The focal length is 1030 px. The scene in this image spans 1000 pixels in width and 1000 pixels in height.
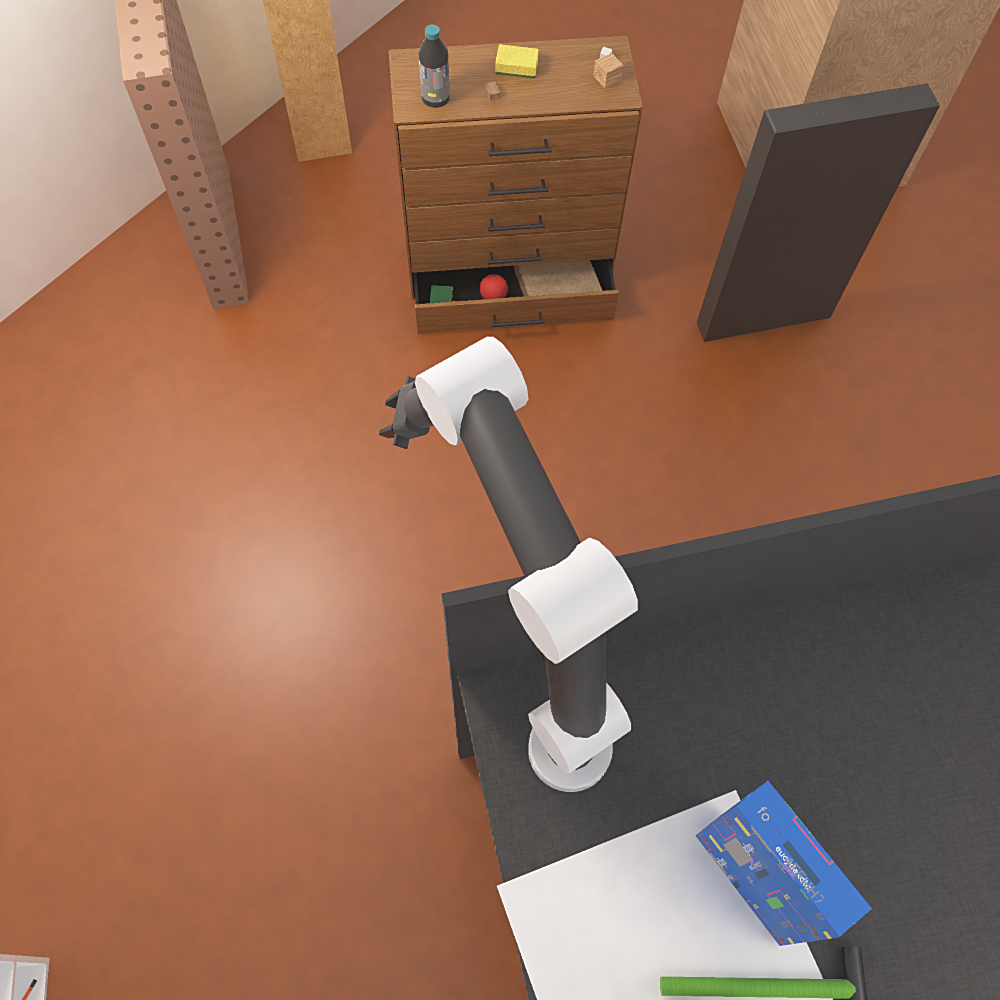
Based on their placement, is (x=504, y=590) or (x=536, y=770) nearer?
(x=504, y=590)

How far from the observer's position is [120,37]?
2.15 m

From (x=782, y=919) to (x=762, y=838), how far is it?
0.20 meters

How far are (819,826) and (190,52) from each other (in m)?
2.29

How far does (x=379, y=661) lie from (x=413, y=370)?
79.8 centimetres

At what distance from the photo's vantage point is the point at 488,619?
1.48 m

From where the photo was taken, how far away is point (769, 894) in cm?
141.0

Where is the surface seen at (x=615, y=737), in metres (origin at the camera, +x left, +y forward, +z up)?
(-0.161, 1.438, -0.330)

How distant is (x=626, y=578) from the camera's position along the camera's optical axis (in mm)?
1125

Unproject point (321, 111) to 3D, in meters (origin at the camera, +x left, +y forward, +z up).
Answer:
(0.500, 2.897, 1.088)

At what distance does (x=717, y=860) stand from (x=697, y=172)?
2149 millimetres

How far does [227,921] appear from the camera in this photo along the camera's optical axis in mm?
2159

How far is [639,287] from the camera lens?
2.87m

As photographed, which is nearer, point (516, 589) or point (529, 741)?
point (516, 589)

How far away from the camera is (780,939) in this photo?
148.6 centimetres

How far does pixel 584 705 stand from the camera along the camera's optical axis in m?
1.31

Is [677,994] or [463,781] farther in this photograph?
[463,781]
